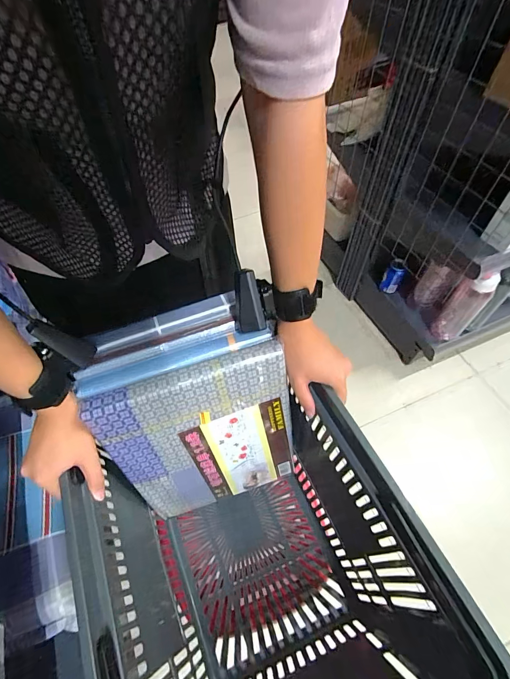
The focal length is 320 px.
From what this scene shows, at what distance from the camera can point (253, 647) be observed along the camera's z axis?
427mm

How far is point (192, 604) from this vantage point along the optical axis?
1.475ft

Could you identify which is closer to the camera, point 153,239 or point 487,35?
point 153,239

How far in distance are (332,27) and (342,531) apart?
0.523m

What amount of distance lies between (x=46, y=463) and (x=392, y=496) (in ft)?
1.183

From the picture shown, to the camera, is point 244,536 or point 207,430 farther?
point 244,536

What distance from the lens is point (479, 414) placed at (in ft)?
3.946

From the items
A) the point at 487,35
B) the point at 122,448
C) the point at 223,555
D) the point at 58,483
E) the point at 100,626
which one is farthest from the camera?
the point at 487,35

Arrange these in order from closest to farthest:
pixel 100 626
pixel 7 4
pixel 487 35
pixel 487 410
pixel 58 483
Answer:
pixel 7 4 < pixel 100 626 < pixel 58 483 < pixel 487 35 < pixel 487 410

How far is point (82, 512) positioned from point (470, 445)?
1.311 meters

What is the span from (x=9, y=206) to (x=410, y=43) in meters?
0.904

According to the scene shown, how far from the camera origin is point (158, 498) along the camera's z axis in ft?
1.533

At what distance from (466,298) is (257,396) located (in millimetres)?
848

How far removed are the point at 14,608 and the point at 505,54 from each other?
1.417m

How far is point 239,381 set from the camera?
38.0 centimetres

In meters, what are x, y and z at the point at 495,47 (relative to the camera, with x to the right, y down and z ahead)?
(0.422, -0.514, 0.648)

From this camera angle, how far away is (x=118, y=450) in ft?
1.263

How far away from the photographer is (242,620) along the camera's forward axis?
0.446 meters

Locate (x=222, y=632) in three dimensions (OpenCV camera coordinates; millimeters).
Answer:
(-50, 425, 437)

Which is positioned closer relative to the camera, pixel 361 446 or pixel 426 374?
pixel 361 446

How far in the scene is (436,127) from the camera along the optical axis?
2.608 feet

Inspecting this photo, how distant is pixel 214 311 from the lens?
418mm

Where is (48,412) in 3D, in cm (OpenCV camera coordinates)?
(-22.6, 8.1, 33.3)
